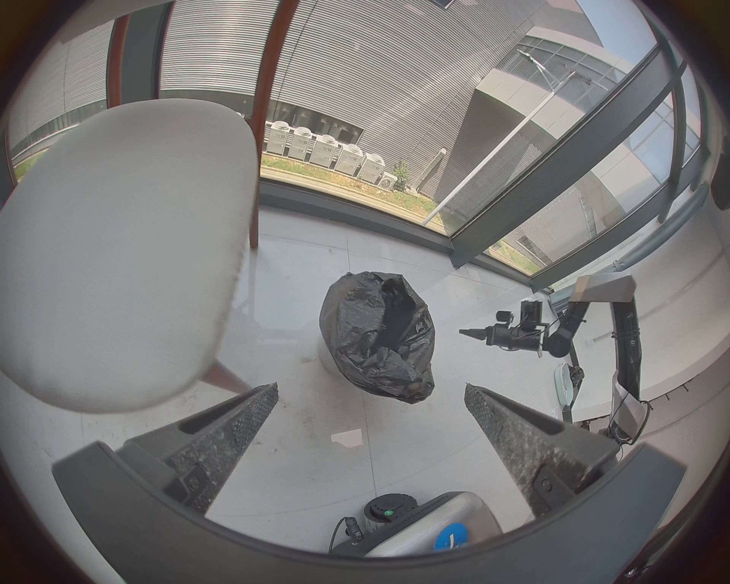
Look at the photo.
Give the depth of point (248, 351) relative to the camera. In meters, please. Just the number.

0.431

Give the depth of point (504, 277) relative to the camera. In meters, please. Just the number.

1.371

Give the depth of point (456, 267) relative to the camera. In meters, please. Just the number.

1.019

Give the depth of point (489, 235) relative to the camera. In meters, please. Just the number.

0.812

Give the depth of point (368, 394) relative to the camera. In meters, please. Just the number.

0.521

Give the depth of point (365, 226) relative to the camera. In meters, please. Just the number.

0.773

